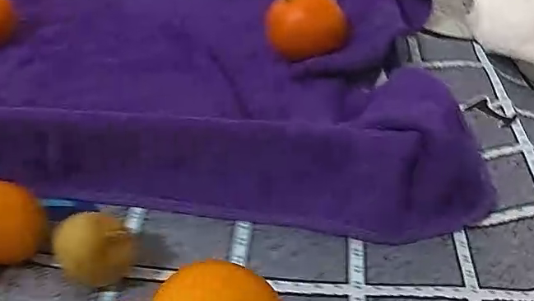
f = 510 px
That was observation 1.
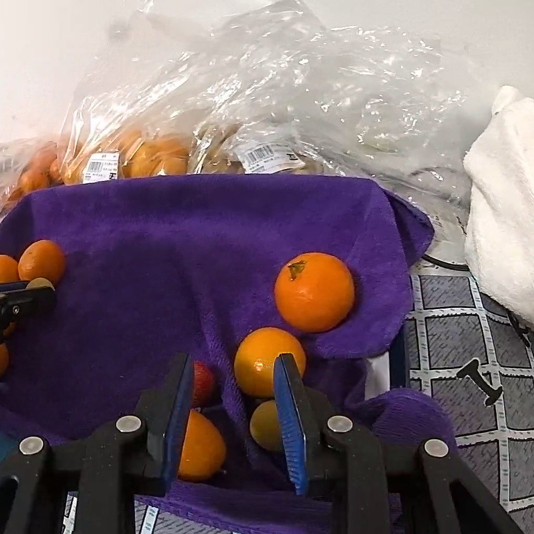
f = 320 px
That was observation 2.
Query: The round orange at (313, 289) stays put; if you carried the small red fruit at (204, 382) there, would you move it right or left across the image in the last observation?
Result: Right
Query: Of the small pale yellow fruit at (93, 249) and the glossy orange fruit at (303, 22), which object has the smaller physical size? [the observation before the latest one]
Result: The small pale yellow fruit
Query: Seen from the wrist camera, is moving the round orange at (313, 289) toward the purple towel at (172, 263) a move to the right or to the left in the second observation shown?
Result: Left
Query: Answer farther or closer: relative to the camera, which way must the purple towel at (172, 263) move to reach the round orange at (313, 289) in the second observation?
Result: Closer
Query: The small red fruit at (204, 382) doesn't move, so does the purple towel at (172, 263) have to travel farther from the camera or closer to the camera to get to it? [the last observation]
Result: Closer
